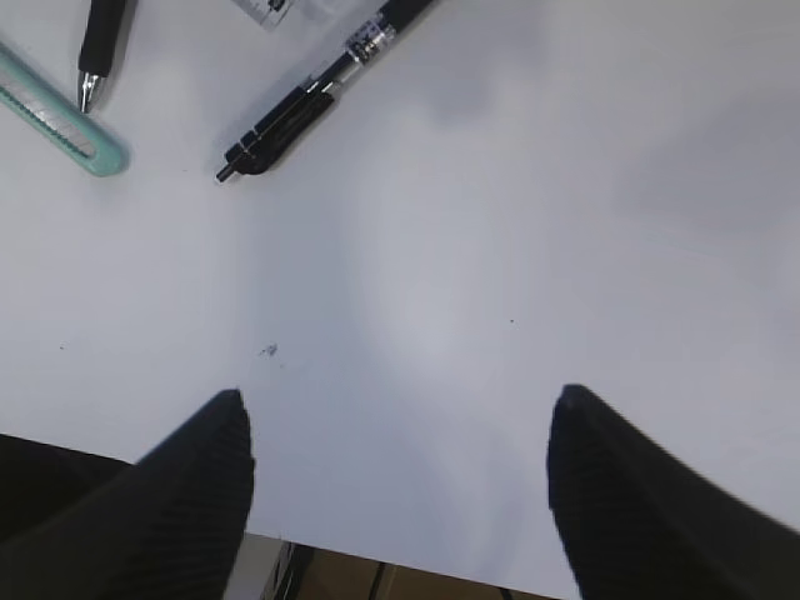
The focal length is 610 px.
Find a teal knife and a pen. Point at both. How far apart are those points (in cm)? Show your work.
Teal knife: at (63, 125), depth ≈ 25.0 cm
Pen: at (326, 88), depth ≈ 24.6 cm
Gap across the image ≈ 10.8 cm
Depth gap = 25.0 - 24.6 = 0.4 cm
Straight-line distance = sqrt(gap across the image^2 + depth gap^2) = sqrt(10.8^2 + 0.4^2) = 10.8 cm
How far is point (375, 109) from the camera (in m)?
0.257
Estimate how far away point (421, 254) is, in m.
0.274
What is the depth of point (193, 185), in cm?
26.3
